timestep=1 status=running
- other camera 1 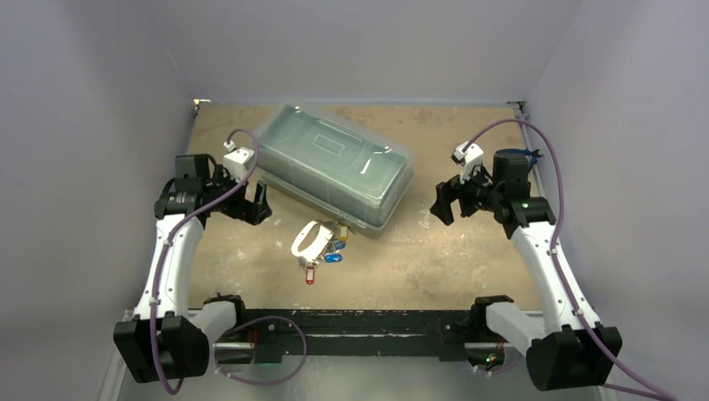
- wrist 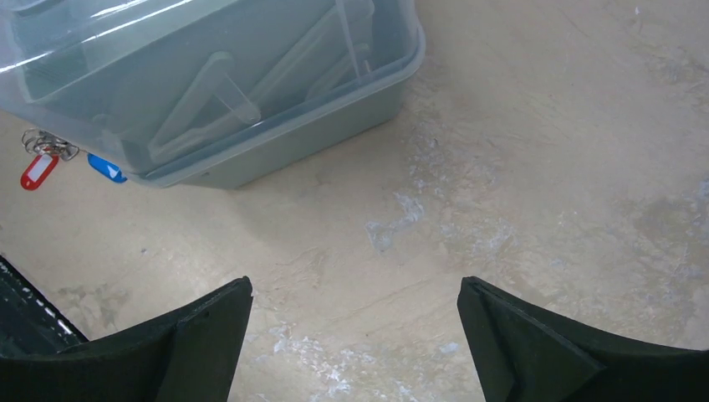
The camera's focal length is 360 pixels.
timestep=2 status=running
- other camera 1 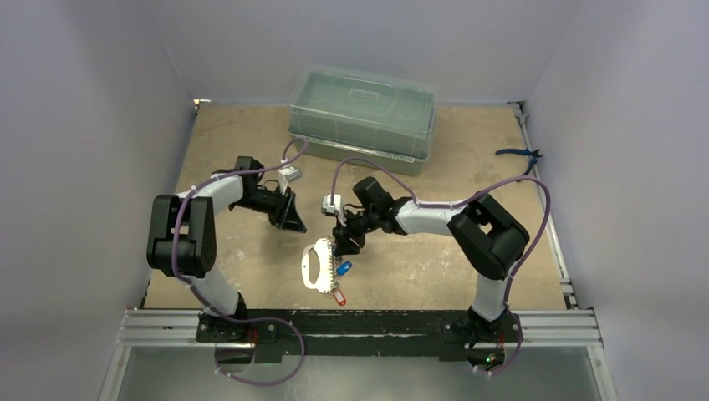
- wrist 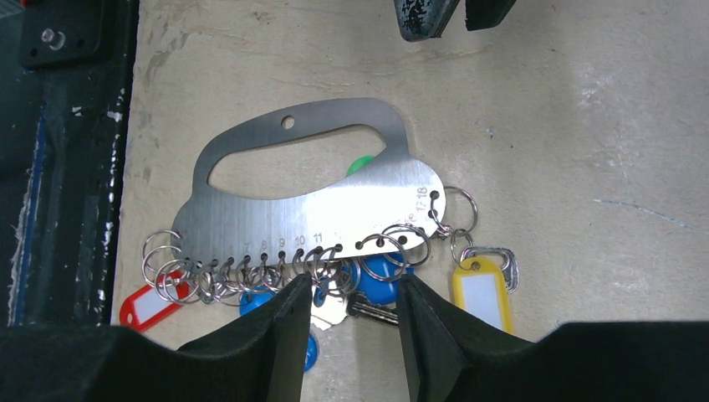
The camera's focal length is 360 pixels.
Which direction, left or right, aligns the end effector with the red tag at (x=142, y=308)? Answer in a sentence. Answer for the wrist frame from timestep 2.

With respect to the fingers, the red tag at (x=142, y=308) is located on the left.

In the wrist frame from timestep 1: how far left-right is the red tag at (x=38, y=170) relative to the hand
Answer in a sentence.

The left-right offset of the red tag at (x=38, y=170) with respect to the end effector is 33.1 cm to the left.

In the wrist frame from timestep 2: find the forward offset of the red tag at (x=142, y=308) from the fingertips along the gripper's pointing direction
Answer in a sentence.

The approach depth from the fingertips to the red tag at (x=142, y=308) is about 1.5 cm.

